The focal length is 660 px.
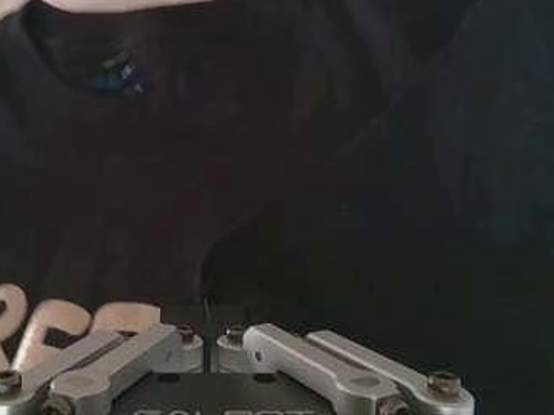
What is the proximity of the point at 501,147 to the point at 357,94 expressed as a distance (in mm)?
72

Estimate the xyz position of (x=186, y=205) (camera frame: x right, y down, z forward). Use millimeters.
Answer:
(-43, -1, 303)

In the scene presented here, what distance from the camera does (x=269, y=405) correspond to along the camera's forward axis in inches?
5.05

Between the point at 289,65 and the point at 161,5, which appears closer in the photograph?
the point at 289,65

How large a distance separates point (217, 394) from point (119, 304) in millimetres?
166

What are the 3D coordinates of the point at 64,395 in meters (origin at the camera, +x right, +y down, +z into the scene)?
(-0.038, 0.034, 0.115)

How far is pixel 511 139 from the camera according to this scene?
0.817 feet

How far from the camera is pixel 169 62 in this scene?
354 millimetres

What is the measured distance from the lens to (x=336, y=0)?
327 millimetres

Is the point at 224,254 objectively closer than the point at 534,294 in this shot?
No

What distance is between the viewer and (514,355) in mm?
216

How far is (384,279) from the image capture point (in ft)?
0.82

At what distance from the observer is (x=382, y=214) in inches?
10.31

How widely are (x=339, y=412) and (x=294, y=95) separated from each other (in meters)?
0.21

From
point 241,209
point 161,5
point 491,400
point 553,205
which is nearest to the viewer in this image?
point 491,400

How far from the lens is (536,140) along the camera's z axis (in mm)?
244

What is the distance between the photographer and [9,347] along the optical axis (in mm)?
297

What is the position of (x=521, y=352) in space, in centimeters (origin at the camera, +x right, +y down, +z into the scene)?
(7.3, 4.4, 21.5)

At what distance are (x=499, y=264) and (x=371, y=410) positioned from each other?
0.407ft

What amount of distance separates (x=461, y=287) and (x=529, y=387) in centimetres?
3.9

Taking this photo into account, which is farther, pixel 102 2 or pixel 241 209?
pixel 102 2

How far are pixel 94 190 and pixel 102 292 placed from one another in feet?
0.20

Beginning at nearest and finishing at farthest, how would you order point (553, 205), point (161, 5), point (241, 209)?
point (553, 205)
point (241, 209)
point (161, 5)
